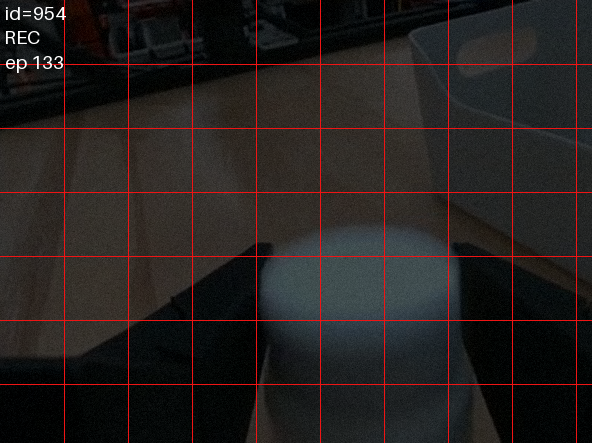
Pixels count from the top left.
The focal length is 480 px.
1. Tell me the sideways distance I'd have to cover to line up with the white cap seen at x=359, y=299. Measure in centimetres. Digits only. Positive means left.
0.3
